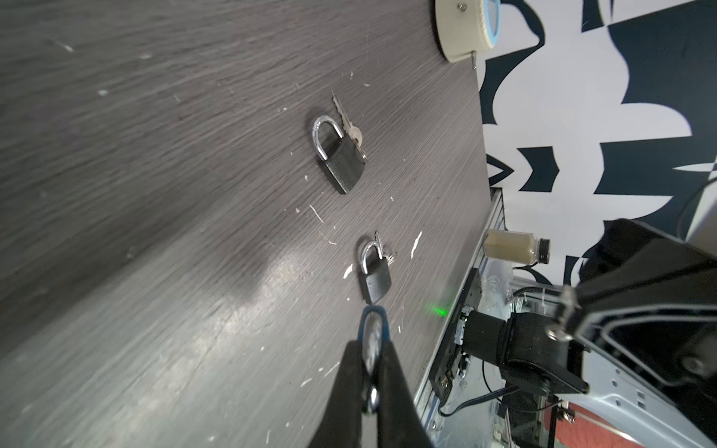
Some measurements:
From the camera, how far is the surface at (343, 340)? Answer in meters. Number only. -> 0.208
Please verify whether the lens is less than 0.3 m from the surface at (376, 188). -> Yes
